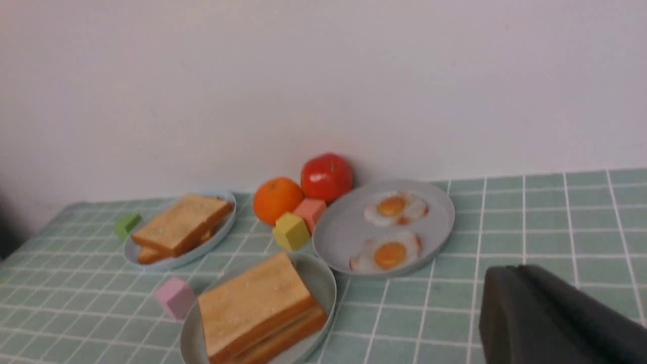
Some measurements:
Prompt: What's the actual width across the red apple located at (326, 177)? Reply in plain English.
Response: Looks like 0.078 metres.

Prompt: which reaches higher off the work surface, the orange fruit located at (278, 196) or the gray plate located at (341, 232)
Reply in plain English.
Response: It's the orange fruit.

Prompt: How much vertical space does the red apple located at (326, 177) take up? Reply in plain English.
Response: It's 0.081 metres tall.

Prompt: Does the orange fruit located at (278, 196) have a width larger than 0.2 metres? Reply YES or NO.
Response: NO

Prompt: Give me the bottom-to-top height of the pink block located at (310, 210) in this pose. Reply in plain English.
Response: It's 0.038 metres tall.

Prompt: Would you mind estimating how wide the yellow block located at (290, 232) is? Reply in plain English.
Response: About 0.050 metres, judging by the image.

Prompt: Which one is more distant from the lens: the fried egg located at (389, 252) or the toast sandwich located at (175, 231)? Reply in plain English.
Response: That's the toast sandwich.

